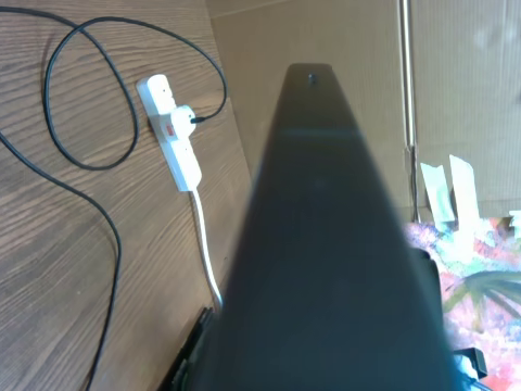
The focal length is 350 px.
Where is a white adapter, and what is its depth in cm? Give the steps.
Location: (169, 118)
Endpoints: (154, 75), (199, 182)
Span in the image = √((199 − 154)² + (182 − 75)²) = 116 px
Physical span ≈ 20.6 cm
Distance from the camera = focal length × physical span ÷ span in the image = 350 × 20.6 ÷ 116 = 62.2 cm
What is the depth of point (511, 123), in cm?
80.3
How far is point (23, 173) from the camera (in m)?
0.372
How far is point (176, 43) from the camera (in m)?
0.689
